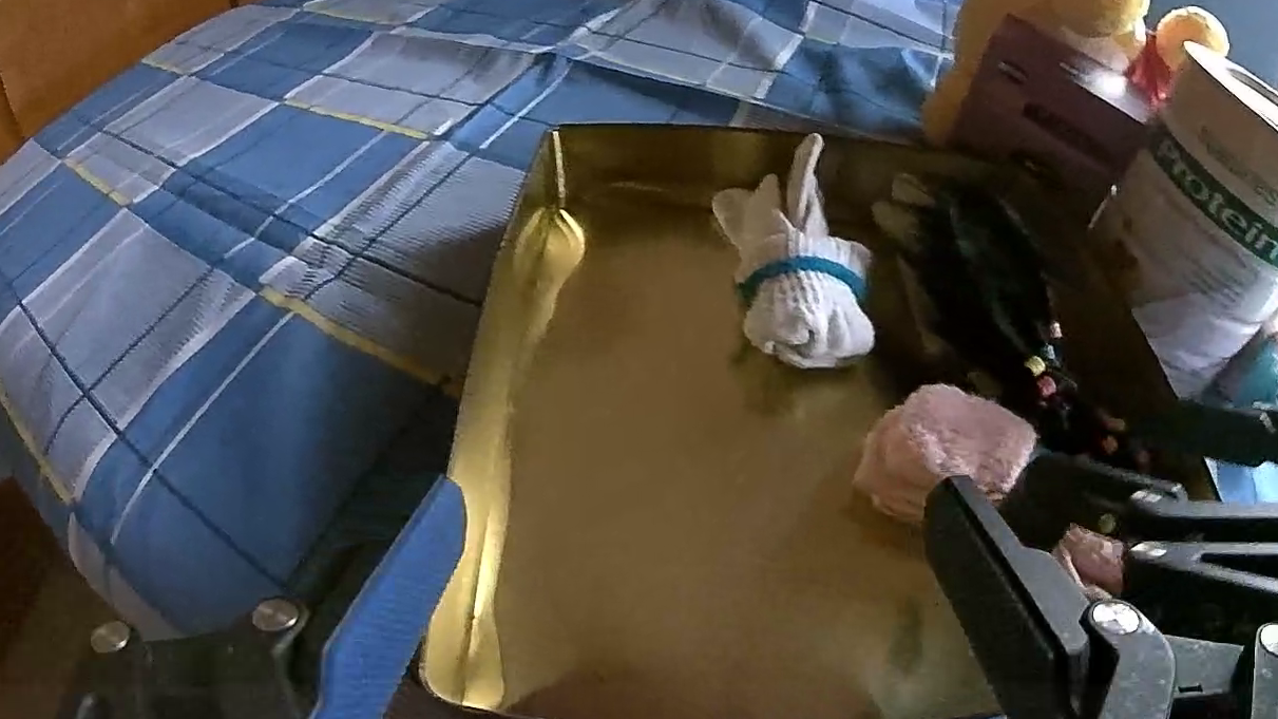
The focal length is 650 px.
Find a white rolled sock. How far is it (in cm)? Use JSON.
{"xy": [805, 290], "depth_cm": 25.6}
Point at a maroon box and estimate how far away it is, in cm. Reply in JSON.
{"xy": [1048, 90], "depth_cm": 30.6}
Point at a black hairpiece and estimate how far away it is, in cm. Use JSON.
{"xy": [995, 280], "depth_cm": 25.3}
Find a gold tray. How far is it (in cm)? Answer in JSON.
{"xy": [657, 513], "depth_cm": 22.9}
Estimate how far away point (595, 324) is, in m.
0.293
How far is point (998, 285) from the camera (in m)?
0.252
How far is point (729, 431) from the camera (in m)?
0.258
